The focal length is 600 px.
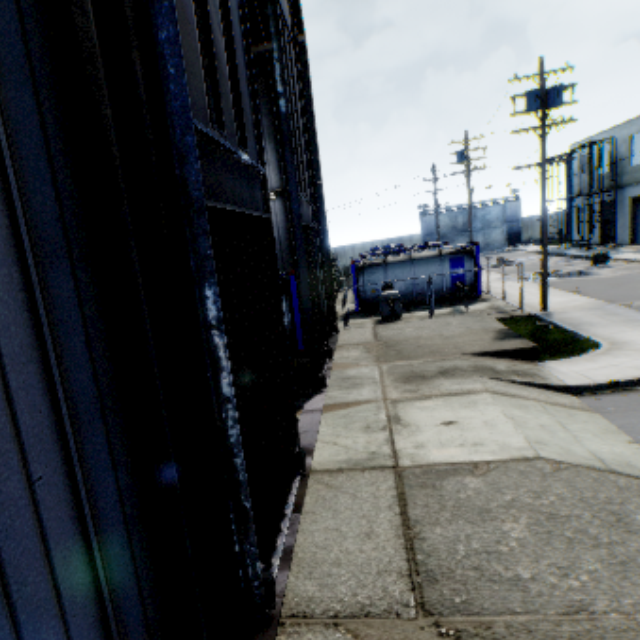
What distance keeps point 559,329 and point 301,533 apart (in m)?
17.9

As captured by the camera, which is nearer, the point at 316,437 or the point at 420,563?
the point at 420,563

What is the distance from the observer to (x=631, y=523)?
804cm

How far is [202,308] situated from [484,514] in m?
5.05

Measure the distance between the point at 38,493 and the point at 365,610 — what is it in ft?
15.5

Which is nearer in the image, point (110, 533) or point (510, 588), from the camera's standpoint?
point (110, 533)

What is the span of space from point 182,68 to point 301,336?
57.7 feet

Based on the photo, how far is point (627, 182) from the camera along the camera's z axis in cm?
5867

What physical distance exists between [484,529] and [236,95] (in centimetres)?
669

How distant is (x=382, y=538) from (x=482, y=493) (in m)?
1.95

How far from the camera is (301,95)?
841 inches

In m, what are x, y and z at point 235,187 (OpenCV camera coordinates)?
(-1.09, -1.56, 7.69)

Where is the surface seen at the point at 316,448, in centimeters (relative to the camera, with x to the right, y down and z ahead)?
(-11, 257, 1180)

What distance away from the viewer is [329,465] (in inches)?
424

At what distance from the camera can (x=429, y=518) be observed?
8.37m

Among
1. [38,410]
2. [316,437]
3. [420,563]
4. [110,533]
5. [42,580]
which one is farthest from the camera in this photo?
[316,437]

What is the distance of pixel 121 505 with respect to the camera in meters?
3.47

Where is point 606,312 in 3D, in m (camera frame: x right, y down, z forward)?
(10.89, 0.04, 26.34)

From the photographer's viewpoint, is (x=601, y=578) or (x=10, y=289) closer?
(x=10, y=289)

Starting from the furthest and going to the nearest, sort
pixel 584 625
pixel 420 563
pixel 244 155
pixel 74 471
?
pixel 244 155, pixel 420 563, pixel 584 625, pixel 74 471

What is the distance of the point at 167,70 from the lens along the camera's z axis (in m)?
5.51

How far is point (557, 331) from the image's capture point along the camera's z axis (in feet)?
76.8

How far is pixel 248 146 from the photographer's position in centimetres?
909
